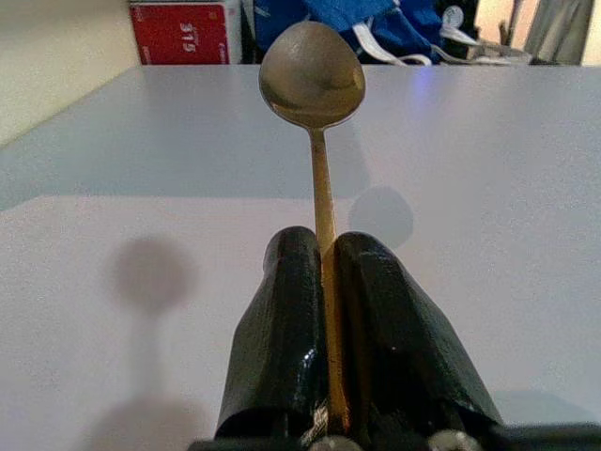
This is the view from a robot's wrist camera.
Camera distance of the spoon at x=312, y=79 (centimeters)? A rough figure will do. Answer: It's about 14 cm away.
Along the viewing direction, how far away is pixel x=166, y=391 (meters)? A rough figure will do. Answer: Approximately 0.15 m.
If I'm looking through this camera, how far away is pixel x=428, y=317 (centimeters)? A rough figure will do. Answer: Looks like 7 cm.
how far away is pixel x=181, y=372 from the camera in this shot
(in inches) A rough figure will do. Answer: Pixel x=181, y=372 sits about 6 in away.
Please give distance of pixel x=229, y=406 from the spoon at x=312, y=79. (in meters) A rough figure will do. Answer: Somewhere around 0.11 m.
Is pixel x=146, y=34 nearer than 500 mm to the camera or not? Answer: no
